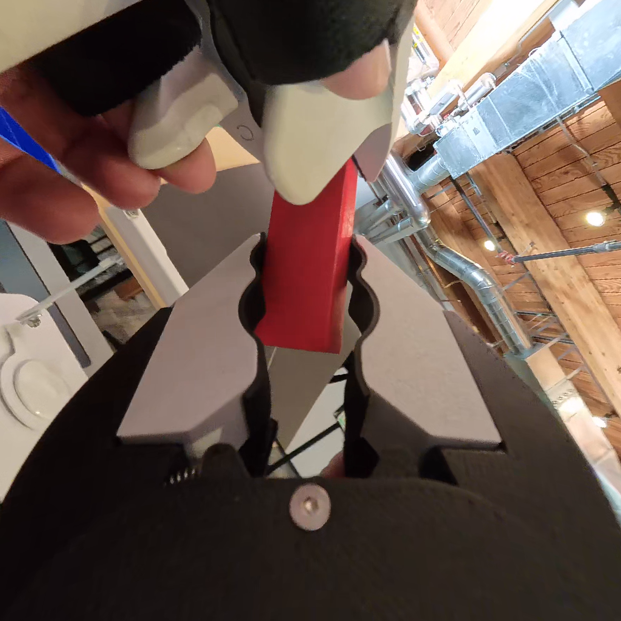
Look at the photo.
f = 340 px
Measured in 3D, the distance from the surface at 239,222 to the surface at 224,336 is thirty-three centimetres.
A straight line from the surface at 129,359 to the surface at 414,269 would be four hundred ninety-five centimetres long.
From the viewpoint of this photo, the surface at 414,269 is four hundred seventy-six centimetres away.
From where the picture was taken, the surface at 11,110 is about eight centimetres away.
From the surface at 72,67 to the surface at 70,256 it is two hundred thirty-two centimetres.
